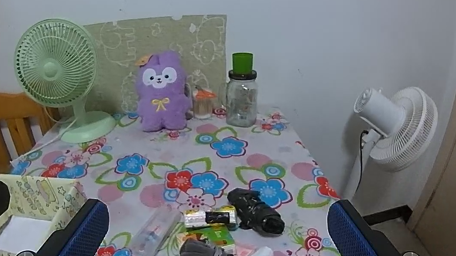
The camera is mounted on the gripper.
Scanning the photo from top to bottom, which of the green fan or the purple plush toy would you reach last? the purple plush toy
Should a rope on the green fan be pulled leftwards to centre it in the frame? no
If each half of the frame held a separate inventory, which half's inventory, left or right, would contain the green fan? left
Cropping slivers off the image's lower edge, which object is lost sooner, the green fan or the purple plush toy? the purple plush toy
